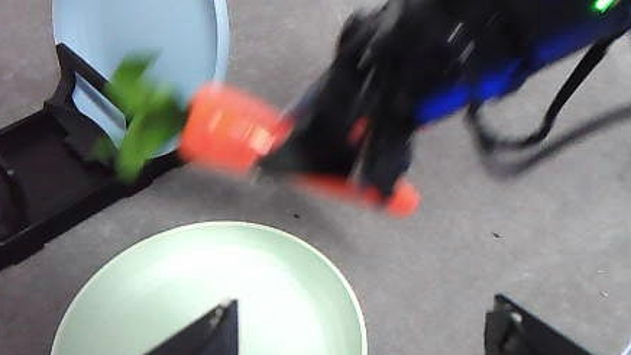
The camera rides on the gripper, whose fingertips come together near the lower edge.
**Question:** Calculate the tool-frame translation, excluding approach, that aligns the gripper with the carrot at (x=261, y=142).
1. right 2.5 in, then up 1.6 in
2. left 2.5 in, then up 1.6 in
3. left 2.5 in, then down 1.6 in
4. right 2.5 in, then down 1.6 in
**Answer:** 3.

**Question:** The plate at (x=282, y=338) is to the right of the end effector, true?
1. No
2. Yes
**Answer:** 1.

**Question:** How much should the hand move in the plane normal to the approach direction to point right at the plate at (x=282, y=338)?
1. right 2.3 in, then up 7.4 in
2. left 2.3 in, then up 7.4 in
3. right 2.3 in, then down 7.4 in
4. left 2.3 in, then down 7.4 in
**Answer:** 4.

